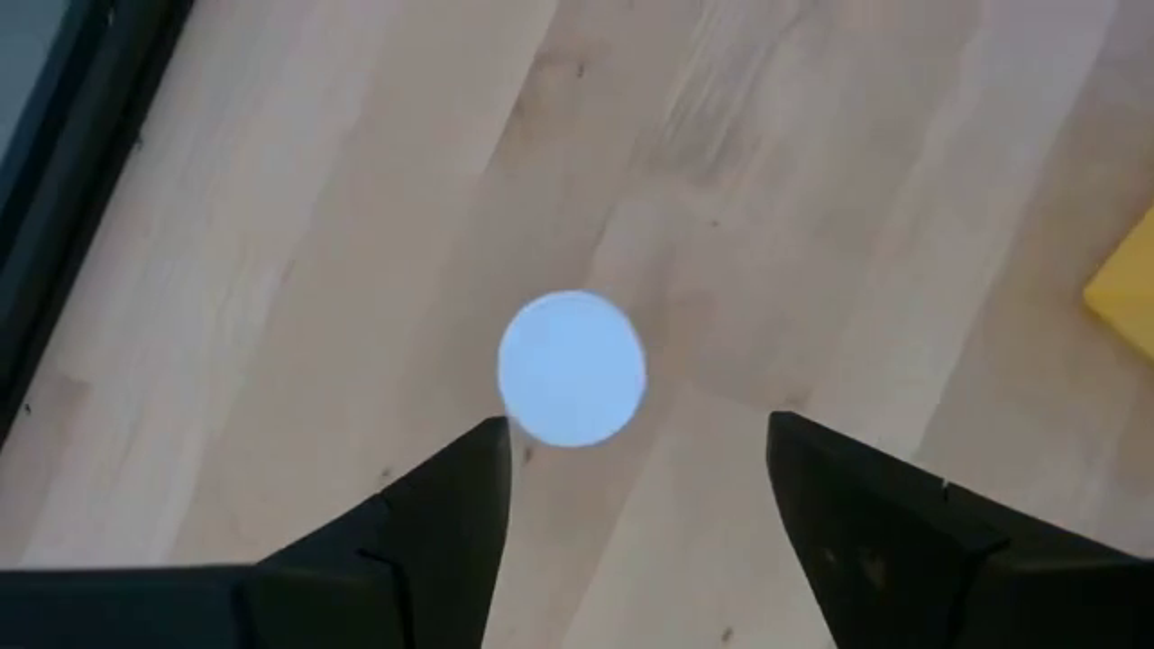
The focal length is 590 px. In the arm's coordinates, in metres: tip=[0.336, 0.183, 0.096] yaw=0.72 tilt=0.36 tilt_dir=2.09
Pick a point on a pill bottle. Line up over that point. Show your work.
Pill bottle: at (572, 370)
Spot straight below the gripper: (616, 412)
Gap right in the picture ≈ -0.011 m
Gap up in the picture ≈ 0.009 m
Picture right, in the arm's axes = (cos(yaw), sin(yaw)) = (cos(0.72), sin(0.72)) = (0.752, 0.659)
Picture up, in the arm's axes = (-sin(yaw), cos(yaw)) = (-0.659, 0.752)
Move = gap right · picture right + gap up · picture up = -0.011 · (0.752, 0.659) + 0.009 · (-0.659, 0.752) = (-0.014, 0.000) m
Goal = tip + move = (0.336, 0.183) + (-0.014, 0.000) = (0.322, 0.183) m
Distance to move = √((-0.014)² + 0.000²) = 0.014 m
Lined up already (within 0.02 m)? 0.014 < 0.02, so yes
